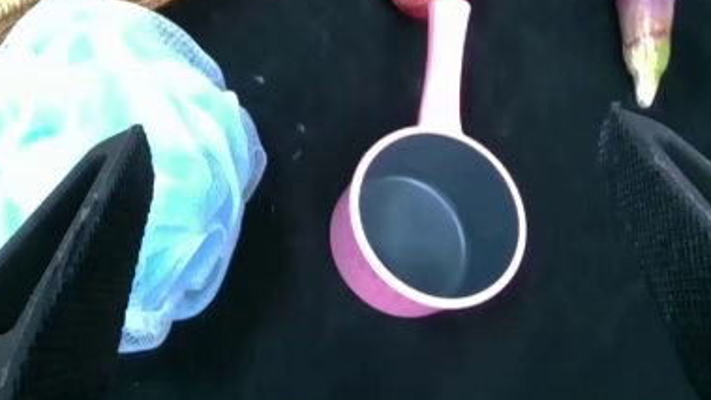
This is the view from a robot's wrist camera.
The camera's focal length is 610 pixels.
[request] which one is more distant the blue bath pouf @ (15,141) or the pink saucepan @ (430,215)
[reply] the pink saucepan
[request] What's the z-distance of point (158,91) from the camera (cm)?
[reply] 21.3cm
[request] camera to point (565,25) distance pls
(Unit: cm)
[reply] 42.0cm
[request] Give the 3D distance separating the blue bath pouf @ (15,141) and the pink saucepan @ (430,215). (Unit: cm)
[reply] 21.3cm
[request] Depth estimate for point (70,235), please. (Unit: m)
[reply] 0.090m
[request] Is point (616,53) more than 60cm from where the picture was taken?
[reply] no
